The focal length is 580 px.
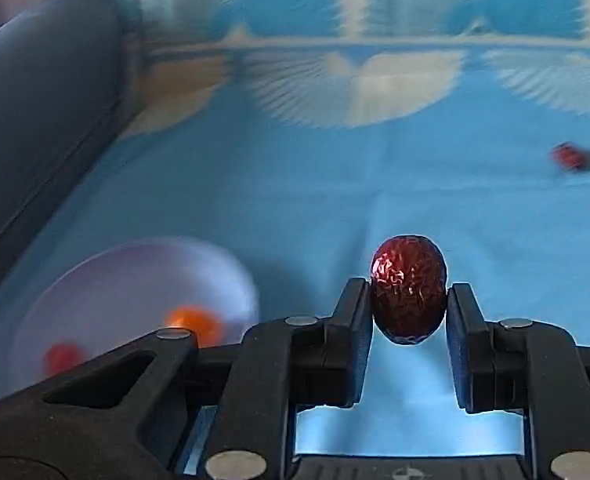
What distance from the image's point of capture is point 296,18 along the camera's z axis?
2.248 ft

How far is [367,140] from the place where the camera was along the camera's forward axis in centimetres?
58.0

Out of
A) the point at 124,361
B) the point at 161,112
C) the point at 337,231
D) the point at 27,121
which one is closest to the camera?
the point at 124,361

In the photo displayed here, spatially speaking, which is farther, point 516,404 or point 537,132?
point 537,132

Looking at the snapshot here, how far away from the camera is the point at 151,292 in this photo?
18.23 inches

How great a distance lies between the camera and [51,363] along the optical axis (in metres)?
0.406

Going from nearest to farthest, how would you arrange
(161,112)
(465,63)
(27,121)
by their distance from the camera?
(27,121) < (465,63) < (161,112)

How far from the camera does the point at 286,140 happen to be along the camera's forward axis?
610 mm

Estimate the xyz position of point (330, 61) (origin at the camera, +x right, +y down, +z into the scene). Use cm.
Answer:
(4.0, -21.7, 69.5)

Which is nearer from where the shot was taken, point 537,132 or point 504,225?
point 504,225

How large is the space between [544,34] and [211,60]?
1.377 feet

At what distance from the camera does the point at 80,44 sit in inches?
25.60

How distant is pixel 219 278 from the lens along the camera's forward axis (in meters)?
0.449

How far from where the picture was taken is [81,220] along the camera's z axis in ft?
1.840

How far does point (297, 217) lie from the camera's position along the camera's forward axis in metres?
0.515

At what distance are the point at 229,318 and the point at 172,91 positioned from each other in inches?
16.33

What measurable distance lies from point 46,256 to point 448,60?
0.493 m

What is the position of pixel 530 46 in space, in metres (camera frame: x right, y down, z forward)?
(0.277, -0.228, 0.628)

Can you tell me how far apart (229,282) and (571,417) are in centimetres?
38.3

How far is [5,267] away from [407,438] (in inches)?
15.86

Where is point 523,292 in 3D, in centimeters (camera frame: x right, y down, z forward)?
(16.1, 4.0, 39.5)

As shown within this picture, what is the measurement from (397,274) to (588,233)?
35.5 cm

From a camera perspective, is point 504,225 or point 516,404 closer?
point 516,404
